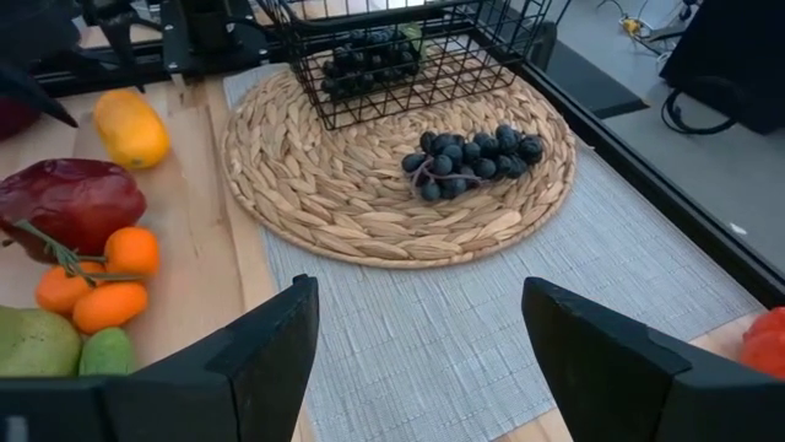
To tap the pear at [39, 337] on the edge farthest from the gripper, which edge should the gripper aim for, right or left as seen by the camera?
left
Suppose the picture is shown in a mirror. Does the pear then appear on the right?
yes
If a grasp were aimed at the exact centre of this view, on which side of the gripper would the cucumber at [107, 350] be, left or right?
left
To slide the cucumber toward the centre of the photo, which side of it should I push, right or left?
left
